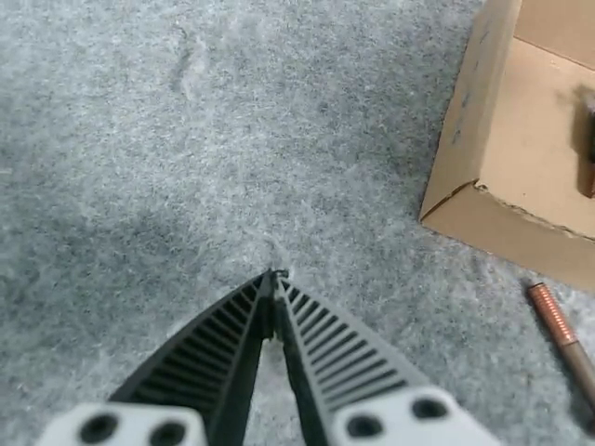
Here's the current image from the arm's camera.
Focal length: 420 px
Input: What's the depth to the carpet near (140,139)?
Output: Approximately 7.8 inches
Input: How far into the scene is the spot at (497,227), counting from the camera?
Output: Approximately 7.1 inches
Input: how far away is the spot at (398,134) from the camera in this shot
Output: Approximately 8.7 inches
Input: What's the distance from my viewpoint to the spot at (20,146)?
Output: Approximately 7.4 inches
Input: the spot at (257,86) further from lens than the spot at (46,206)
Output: Yes
